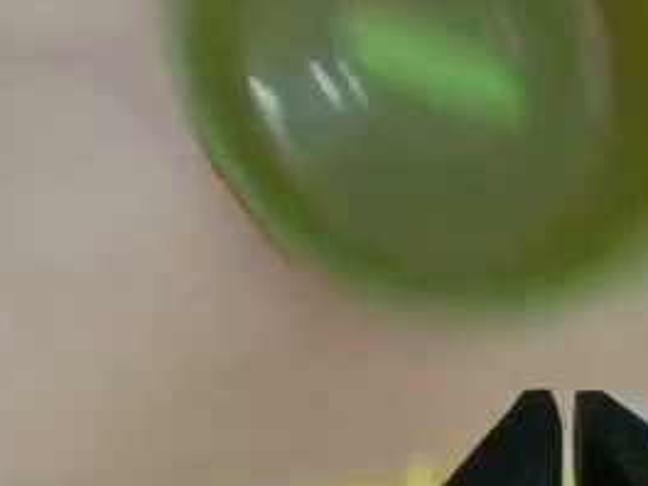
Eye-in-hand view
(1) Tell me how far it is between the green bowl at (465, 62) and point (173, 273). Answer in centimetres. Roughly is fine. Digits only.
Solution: 9
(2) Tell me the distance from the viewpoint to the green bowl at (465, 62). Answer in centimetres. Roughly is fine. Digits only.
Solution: 22
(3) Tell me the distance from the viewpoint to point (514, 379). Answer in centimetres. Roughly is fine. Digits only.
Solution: 22
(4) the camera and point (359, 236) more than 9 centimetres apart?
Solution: yes
